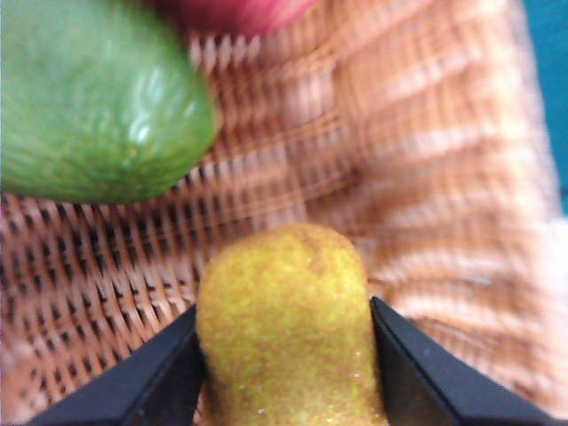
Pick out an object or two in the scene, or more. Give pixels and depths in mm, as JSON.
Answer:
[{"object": "green fruit", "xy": [90, 97], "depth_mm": 93}, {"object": "golden oval fruit", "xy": [281, 310], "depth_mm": 90}]

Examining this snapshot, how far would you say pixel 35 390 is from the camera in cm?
14.1

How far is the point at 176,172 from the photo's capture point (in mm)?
118

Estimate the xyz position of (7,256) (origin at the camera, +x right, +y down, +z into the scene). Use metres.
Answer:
(-0.097, 0.015, 0.139)

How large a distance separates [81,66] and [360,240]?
0.110m

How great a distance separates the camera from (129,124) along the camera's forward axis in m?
0.098

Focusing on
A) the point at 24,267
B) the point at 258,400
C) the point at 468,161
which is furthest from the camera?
the point at 24,267

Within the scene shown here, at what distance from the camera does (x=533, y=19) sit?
17.3cm

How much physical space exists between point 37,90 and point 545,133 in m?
0.190

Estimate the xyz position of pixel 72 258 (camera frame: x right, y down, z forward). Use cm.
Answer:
(-7.7, 1.6, 14.3)

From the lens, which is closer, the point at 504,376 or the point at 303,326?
the point at 303,326

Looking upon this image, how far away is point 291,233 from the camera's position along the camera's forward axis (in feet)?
0.337

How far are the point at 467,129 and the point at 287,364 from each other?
78 mm

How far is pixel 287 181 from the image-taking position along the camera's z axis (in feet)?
0.507

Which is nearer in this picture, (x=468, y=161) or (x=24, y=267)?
(x=468, y=161)

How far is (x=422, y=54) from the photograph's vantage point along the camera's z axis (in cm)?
11.6

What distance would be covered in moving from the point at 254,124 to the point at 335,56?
3.8cm

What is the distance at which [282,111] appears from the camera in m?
0.152
